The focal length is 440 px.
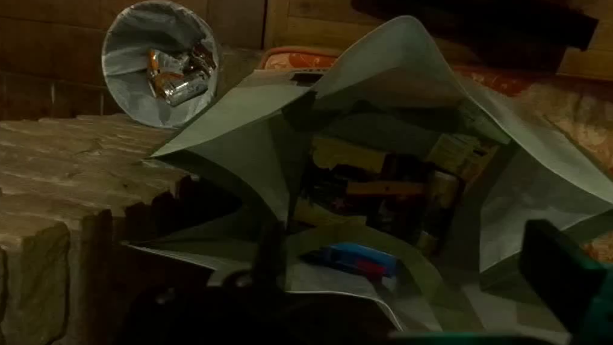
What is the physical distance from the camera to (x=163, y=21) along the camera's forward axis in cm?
114.1

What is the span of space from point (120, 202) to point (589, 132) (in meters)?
0.755

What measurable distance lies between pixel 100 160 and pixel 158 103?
496mm

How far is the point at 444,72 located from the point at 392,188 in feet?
1.093

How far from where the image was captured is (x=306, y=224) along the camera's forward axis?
757 millimetres

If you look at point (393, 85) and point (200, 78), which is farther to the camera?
point (200, 78)

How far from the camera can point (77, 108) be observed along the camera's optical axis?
4.573 feet

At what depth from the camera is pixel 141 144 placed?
0.864m

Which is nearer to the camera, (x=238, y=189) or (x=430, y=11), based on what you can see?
(x=238, y=189)

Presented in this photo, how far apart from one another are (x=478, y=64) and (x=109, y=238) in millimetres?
989

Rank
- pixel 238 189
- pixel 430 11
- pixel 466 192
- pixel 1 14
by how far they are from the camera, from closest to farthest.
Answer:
1. pixel 238 189
2. pixel 466 192
3. pixel 430 11
4. pixel 1 14

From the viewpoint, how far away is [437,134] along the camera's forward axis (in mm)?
763

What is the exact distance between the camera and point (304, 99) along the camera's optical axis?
1.354 feet

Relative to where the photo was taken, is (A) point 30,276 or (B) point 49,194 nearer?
(A) point 30,276

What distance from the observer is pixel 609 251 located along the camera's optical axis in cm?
78.9

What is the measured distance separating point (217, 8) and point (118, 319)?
931 mm

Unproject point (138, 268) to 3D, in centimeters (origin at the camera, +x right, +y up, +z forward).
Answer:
(-19.9, -11.5, 52.9)

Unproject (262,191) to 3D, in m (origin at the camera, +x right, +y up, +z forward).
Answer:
(-0.048, -0.021, 0.488)

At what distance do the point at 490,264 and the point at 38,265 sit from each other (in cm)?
43.7

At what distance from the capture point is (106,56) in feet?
3.618

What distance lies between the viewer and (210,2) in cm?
121.0

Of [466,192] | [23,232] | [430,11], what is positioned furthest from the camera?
[430,11]

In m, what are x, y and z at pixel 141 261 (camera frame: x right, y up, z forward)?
(-0.196, -0.106, 0.533)
